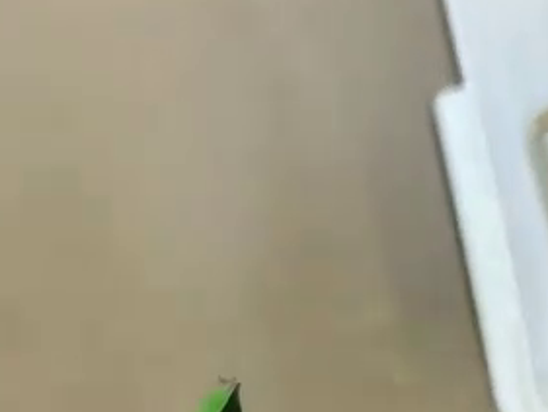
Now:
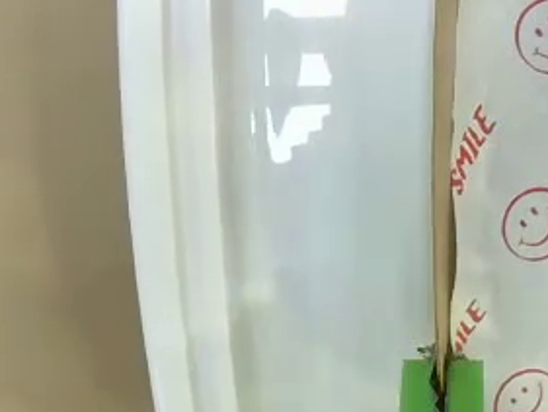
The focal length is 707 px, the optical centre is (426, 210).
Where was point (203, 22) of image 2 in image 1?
[490, 168]
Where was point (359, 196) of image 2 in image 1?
out of view
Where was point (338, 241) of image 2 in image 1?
out of view
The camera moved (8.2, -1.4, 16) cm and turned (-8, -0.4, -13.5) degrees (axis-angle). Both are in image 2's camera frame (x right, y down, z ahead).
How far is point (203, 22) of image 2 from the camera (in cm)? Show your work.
In image 1: (490, 168)
Lens distortion: too large to triangulate
Depth by eye: about 13.2 cm
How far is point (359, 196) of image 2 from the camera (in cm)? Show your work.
In image 1: out of view, so can't triangulate
Depth by eye: about 15.9 cm
